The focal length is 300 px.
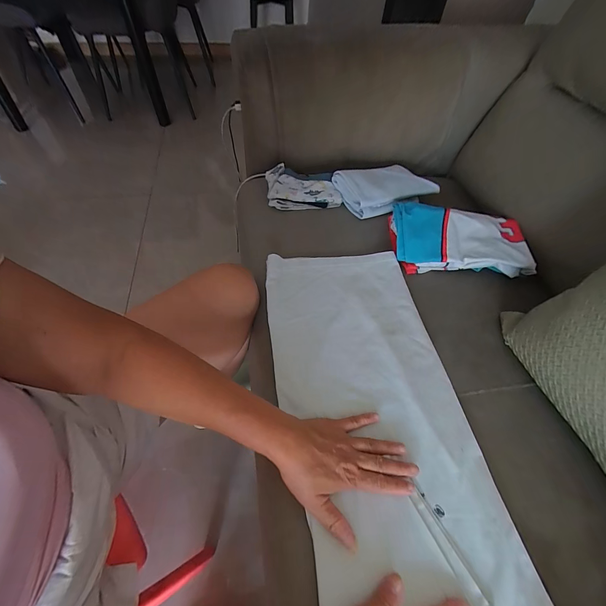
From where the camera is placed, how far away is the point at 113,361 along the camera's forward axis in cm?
28.4

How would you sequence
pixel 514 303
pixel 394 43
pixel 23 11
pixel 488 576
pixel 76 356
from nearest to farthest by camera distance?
pixel 76 356
pixel 488 576
pixel 514 303
pixel 394 43
pixel 23 11

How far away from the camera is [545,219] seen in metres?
0.62

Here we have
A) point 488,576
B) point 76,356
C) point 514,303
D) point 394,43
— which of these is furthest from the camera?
point 394,43

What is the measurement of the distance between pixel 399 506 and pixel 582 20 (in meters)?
0.81

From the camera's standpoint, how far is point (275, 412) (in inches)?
13.72

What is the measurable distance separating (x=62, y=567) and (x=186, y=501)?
41.9cm

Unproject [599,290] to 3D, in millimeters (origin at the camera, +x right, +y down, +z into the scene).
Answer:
(368, -16, 394)

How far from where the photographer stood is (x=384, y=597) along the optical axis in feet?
0.96

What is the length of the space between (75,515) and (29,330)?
0.665 feet

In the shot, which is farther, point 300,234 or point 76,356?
point 300,234

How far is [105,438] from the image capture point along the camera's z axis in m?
0.39

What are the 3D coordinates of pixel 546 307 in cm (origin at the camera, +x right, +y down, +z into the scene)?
(35.5, 0.6, 46.1)

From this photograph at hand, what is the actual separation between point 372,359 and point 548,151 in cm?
55.4

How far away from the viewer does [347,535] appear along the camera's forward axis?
1.046 feet

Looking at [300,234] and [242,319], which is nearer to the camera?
[242,319]

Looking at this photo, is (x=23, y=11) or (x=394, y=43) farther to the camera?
(x=23, y=11)

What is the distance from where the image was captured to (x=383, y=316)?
0.51 metres

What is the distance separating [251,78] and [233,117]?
17.7cm

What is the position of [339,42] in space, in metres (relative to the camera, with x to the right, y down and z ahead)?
(0.072, -0.530, 0.615)

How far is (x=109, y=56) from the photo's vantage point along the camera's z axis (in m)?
1.68

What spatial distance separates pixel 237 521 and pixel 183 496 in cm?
12.7

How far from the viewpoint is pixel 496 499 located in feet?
1.19
